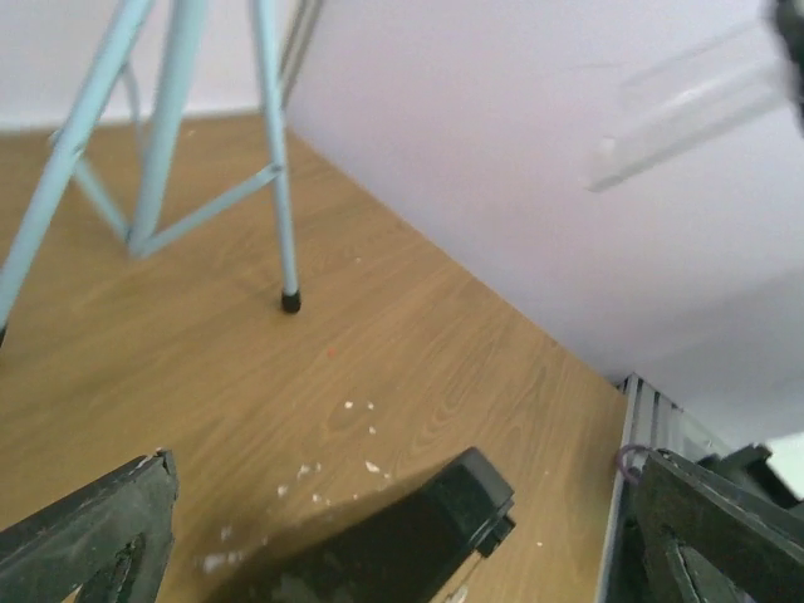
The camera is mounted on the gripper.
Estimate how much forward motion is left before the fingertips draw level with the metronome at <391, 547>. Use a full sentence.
The approach depth from the fingertips to the metronome at <391, 547> is about 5.9cm.
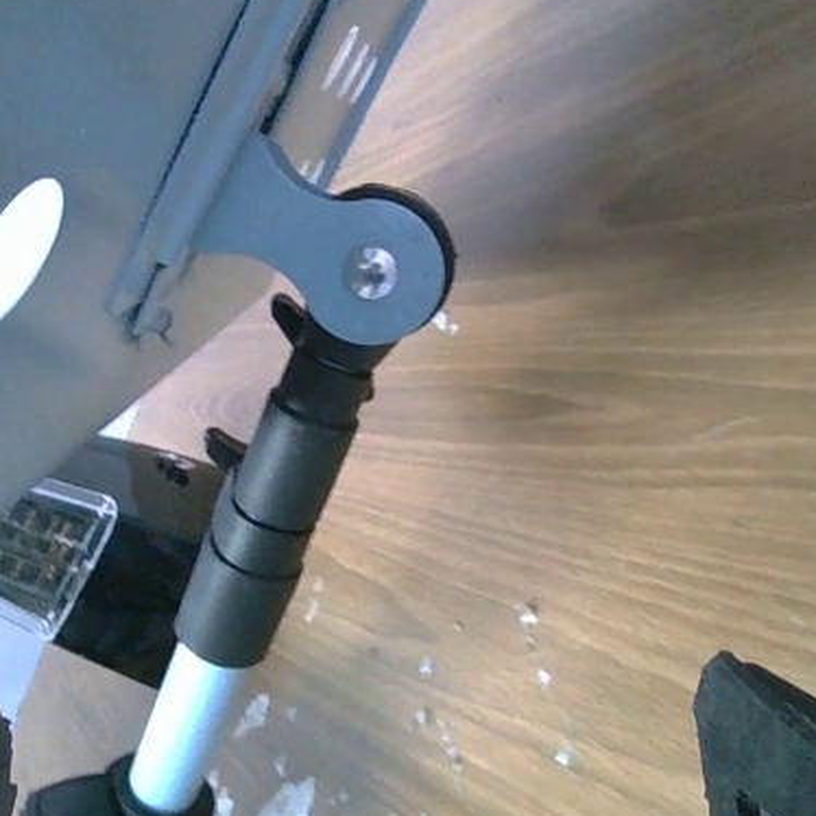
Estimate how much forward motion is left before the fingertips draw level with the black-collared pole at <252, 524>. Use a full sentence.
The approach depth from the fingertips to the black-collared pole at <252, 524> is about 9.7cm.
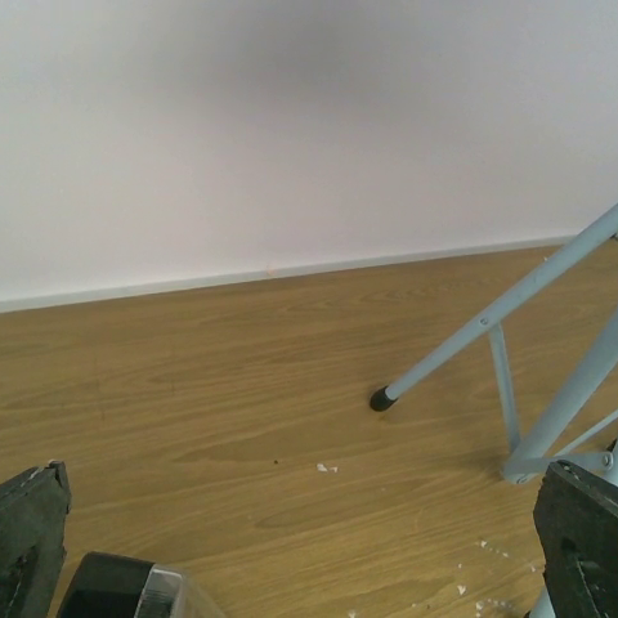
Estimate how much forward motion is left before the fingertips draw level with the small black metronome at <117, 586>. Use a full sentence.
The approach depth from the fingertips to the small black metronome at <117, 586> is about 3.6cm.
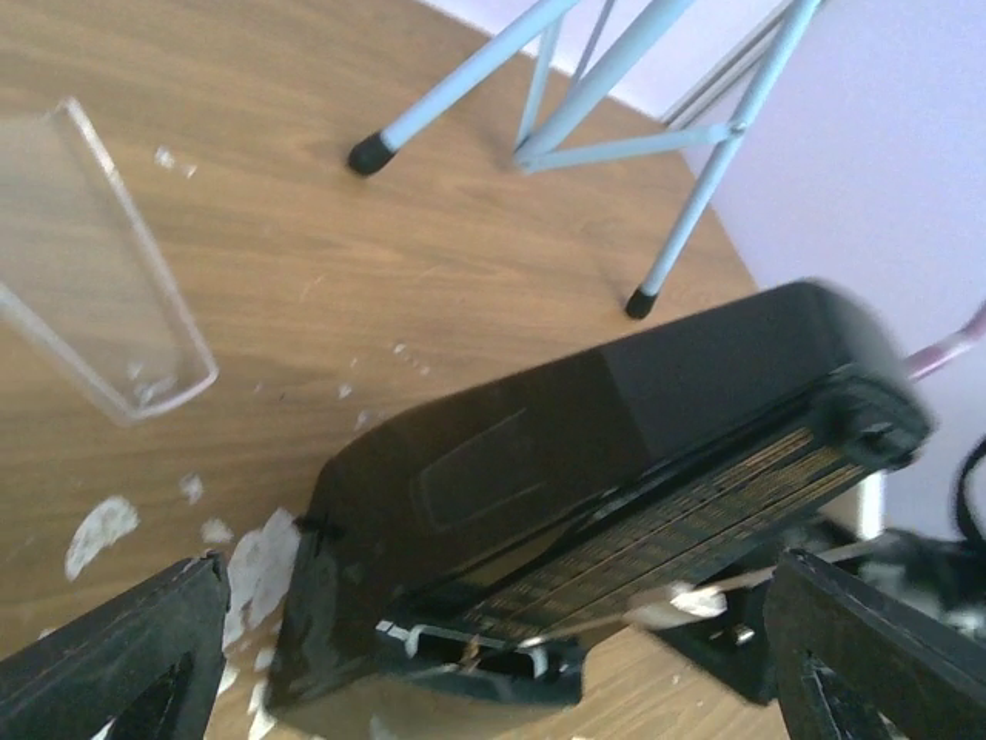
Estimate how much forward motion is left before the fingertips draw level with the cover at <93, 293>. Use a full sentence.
The approach depth from the fingertips to the cover at <93, 293> is about 15.0cm.
